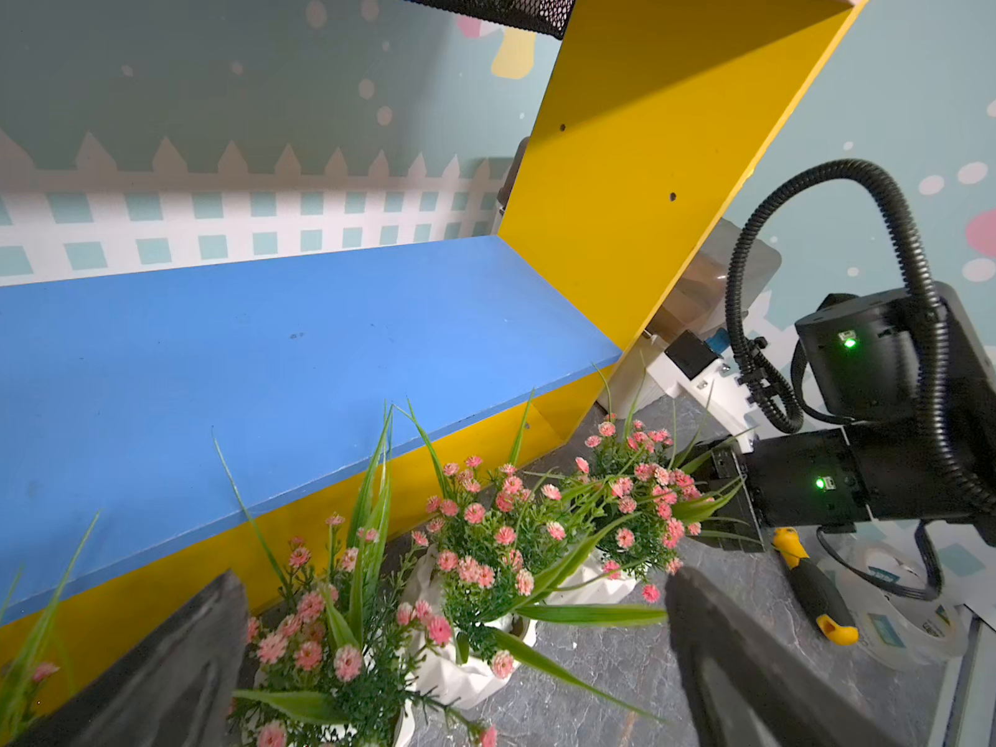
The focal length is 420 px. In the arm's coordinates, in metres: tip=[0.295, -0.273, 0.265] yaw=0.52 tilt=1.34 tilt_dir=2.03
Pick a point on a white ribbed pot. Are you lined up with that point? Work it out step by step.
White ribbed pot: at (462, 683)
Where the gripper would land if lowered straight down: (381, 714)
Offset right in the image ≈ 0.058 m
Offset up in the image ≈ 0.033 m
Image right, in the arm's axes = (cos(yaw), sin(yaw)) = (cos(0.52), sin(0.52)) = (0.868, 0.497)
Image up, in the arm's axes = (-sin(yaw), cos(yaw)) = (-0.497, 0.868)
Move = offset right × image right + offset up × image up = 0.058 × (0.868, 0.497) + 0.033 × (-0.497, 0.868) = (0.034, 0.057) m
Target = tip + move = (0.295, -0.273) + (0.034, 0.057) = (0.329, -0.216) m
Length of the move = √(0.034² + 0.057²) = 0.066 m
Lined up (within 0.02 m)? 0.066 ≥ 0.02, so no
